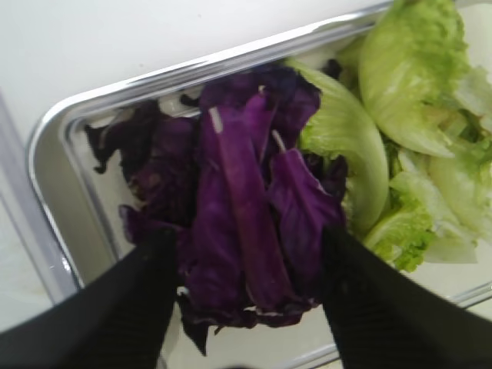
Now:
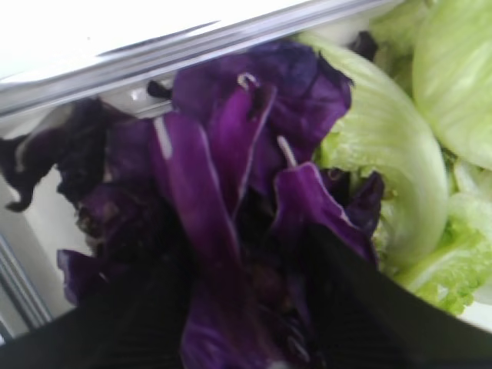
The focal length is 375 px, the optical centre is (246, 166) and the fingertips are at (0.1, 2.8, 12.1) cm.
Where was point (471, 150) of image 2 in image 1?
[404, 137]
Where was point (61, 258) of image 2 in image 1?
[121, 210]
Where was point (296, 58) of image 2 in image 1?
[282, 75]
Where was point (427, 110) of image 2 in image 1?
[371, 109]
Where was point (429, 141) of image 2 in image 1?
[373, 131]
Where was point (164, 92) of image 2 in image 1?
[192, 102]
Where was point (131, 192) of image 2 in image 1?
[170, 165]
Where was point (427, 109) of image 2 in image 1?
[370, 109]
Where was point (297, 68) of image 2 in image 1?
[283, 82]
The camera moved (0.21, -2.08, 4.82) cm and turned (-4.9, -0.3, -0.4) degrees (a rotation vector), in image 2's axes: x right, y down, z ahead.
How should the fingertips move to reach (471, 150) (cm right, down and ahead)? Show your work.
In image 1: (404, 137)
Lens distortion: small
With the camera's turn undone = (404, 137) rotated by (4.9, 0.3, 0.4) degrees = (408, 105)
Parallax in x = 408 - 471 = -63 px
Pixels from centre = 408 - 246 = 162 px
Depth = (focal length * move right - pixels from centre * move ahead) / parallax = (375 * 0.21 - 162 * 4.82) / (-63) = (78.75 - 780.84) / (-63) = -702.09 / (-63) = 11.1 cm
Right of the camera = (x - centre x) * depth / focal length = (471 - 246) * 11.1 / 375 = 6.7 cm
Down from the camera = (y - centre y) * depth / focal length = (150 - 166) * 11.1 / 375 = -0.5 cm
From the fingertips = (right, down, depth) - fingertips = (6.7, -0.5, 11.1) - (0.1, 2.8, 12.1) = (6.6, -3.3, -1.0) cm
Between the fingers? no
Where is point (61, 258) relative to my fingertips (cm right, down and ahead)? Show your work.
In image 1: (121, 210)
Lens distortion: small
With the camera's turn undone = (121, 210) rotated by (4.9, 0.3, 0.4) degrees = (124, 177)
Parallax in y = 177 - 258 = -81 px
Pixels from centre = 177 - 166 = 11 px
Depth = (focal length * move down - pixels from centre * move ahead) / parallax = (375 * (-2.08) - 11 * 4.82) / (-81) = (-780 - 53.02) / (-81) = -833.02 / (-81) = 10.3 cm
Right of the camera = (x - centre x) * depth / focal length = (61 - 246) * 10.3 / 375 = -5.1 cm
Down from the camera = (y - centre y) * depth / focal length = (258 - 166) * 10.3 / 375 = 2.5 cm
From the fingertips = (right, down, depth) - fingertips = (-5.1, 2.5, 10.3) - (0.1, 2.8, 12.1) = (-5.2, -0.3, -1.8) cm
Between the fingers? no
